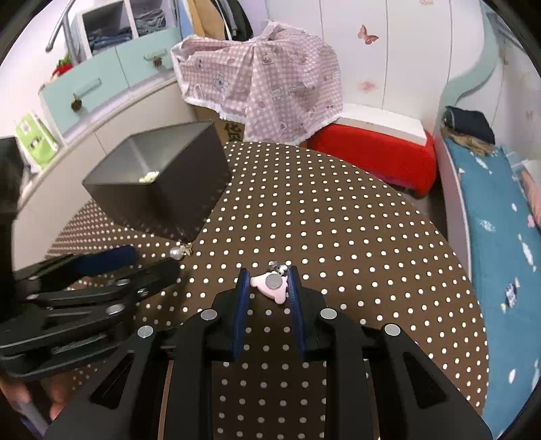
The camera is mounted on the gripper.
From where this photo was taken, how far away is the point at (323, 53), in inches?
Approximately 30.8 in

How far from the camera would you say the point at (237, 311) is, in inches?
Approximately 3.2 in

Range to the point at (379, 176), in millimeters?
Approximately 1080 mm

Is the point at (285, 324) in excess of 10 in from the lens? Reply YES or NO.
NO

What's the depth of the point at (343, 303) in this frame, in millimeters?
Approximately 121 mm

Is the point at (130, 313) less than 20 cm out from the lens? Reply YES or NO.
YES

